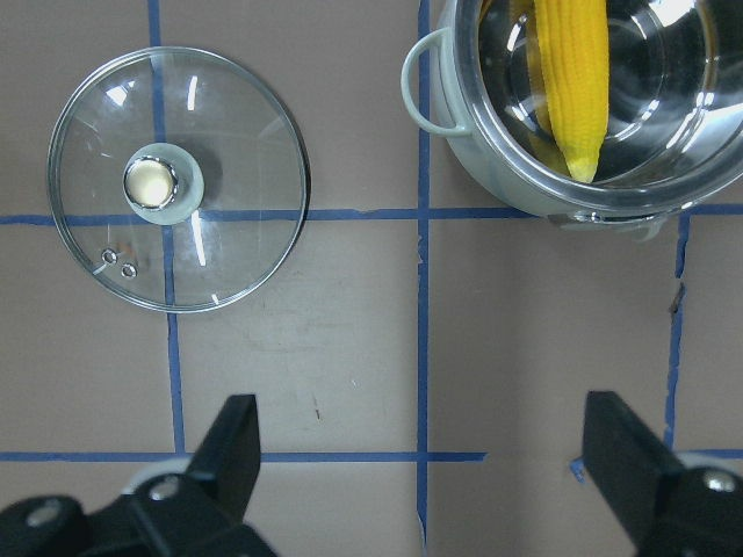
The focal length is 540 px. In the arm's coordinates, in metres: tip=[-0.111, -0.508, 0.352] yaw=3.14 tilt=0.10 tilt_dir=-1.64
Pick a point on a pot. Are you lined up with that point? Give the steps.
Pot: pixel (671, 151)
Where the gripper would land: (399, 277)
Error right in the image ≈ 0.210 m
Error up in the image ≈ 0.102 m
Image right, in the arm's axes = (cos(yaw), sin(yaw)) = (cos(3.14), sin(3.14)) = (-1.000, 0.002)
Image up, in the arm's axes = (-sin(yaw), cos(yaw)) = (-0.002, -1.000)
Move = error right × image right + error up × image up = 0.210 × (-1.000, 0.002) + 0.102 × (-0.002, -1.000) = (-0.210, -0.102) m
Target = tip + move = (-0.111, -0.508) + (-0.210, -0.102) = (-0.321, -0.610) m
Length of the move = √((-0.210)² + (-0.102)²) = 0.233 m
Lined up (within 0.02 m)? 0.233 ≥ 0.02, so no
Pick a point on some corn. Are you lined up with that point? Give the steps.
Corn: pixel (571, 26)
Where the gripper would land: (399, 277)
Error right in the image ≈ 0.125 m
Error up in the image ≈ 0.190 m
Image right, in the arm's axes = (cos(yaw), sin(yaw)) = (cos(3.14), sin(3.14)) = (-1.000, 0.002)
Image up, in the arm's axes = (-sin(yaw), cos(yaw)) = (-0.002, -1.000)
Move = error right × image right + error up × image up = 0.125 × (-1.000, 0.002) + 0.190 × (-0.002, -1.000) = (-0.125, -0.190) m
Target = tip + move = (-0.111, -0.508) + (-0.125, -0.190) = (-0.236, -0.698) m
Length of the move = √((-0.125)² + (-0.190)²) = 0.227 m
Lined up (within 0.02 m)? 0.227 ≥ 0.02, so no
